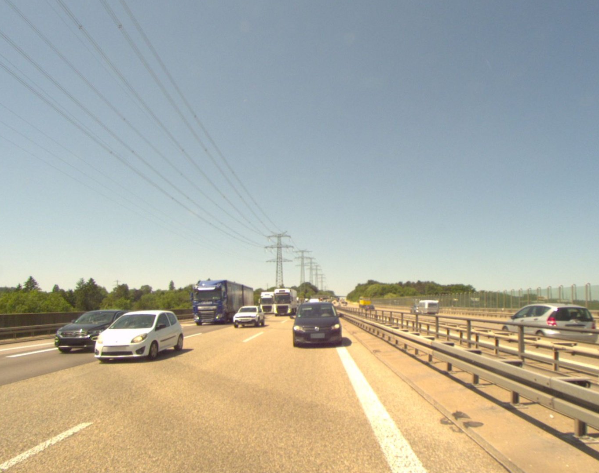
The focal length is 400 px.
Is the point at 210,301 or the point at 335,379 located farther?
the point at 210,301

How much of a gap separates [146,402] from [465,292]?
64420 mm

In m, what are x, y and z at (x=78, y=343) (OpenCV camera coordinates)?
(-7.72, 3.77, 13.88)

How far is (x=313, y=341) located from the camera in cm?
1337

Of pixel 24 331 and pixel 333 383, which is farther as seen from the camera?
pixel 24 331

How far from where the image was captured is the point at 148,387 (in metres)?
8.28

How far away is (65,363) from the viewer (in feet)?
40.3

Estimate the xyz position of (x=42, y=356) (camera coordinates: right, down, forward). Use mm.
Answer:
(-9434, 4421, 14542)

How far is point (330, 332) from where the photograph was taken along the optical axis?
1342cm

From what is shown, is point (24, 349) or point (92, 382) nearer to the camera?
point (92, 382)

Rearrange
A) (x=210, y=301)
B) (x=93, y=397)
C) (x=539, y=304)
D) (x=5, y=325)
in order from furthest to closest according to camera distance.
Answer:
(x=539, y=304)
(x=210, y=301)
(x=5, y=325)
(x=93, y=397)

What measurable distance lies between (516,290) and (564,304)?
9.93m

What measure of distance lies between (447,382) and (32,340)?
22.5m

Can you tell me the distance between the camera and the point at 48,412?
6.42m

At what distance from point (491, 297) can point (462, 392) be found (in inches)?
2098

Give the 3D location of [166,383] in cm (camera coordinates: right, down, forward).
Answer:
(-296, 325, 857)

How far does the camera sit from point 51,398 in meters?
7.48

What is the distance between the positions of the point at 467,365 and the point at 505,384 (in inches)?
48.2

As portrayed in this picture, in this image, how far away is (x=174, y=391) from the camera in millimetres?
7664

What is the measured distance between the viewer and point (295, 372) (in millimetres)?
9351

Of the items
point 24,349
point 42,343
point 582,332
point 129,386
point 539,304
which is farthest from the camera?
point 539,304

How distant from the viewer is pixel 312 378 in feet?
28.0

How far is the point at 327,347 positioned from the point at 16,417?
10.2 m
